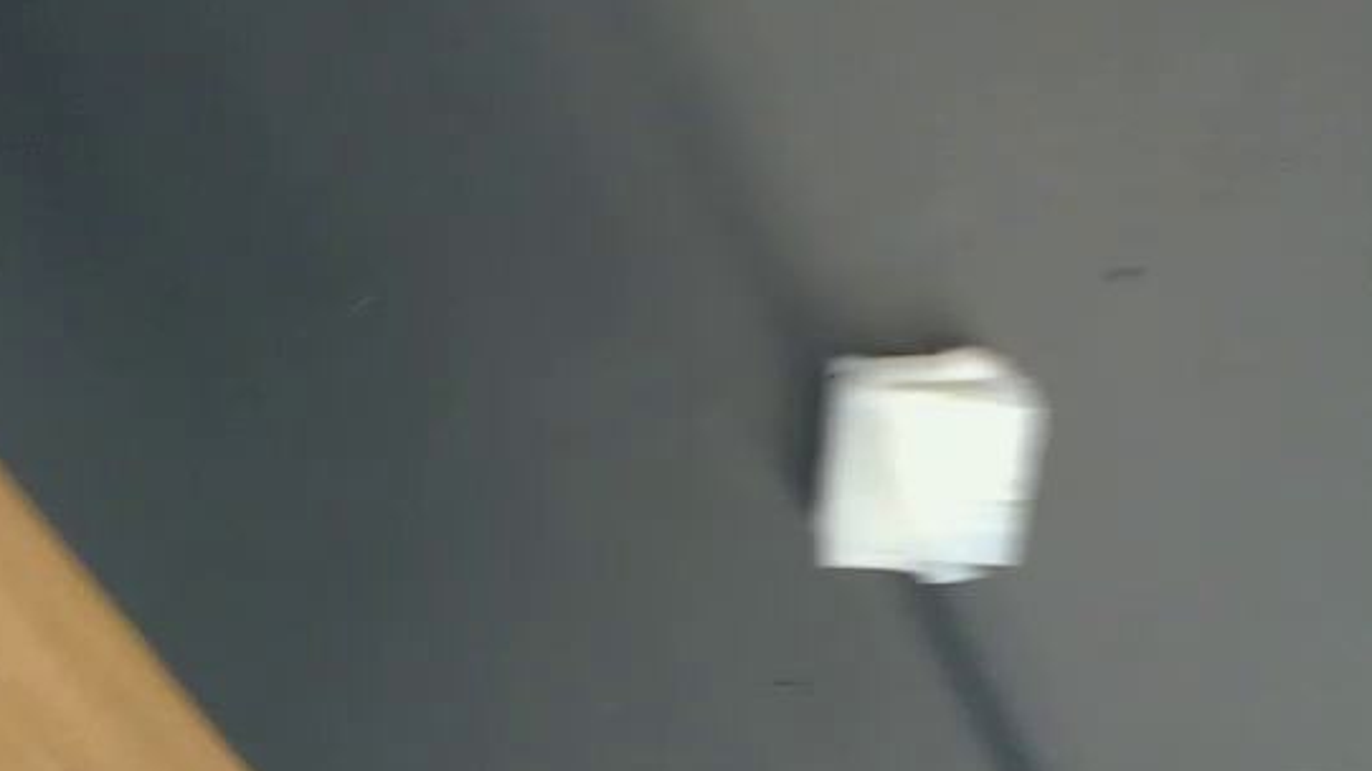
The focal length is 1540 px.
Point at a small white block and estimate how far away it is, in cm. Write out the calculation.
Pixel: (931, 437)
Opposite edges: (917, 573), (942, 354)
Apparent size = √((942 - 917)² + (573 - 354)²) = 220 px
Real size ≈ 2.8 cm
Depth = focal length × real size / apparent size = 1540 × 2.8 / 220 = 19.6 cm
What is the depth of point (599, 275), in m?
0.187
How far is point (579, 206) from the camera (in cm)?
18.4
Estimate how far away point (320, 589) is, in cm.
20.2
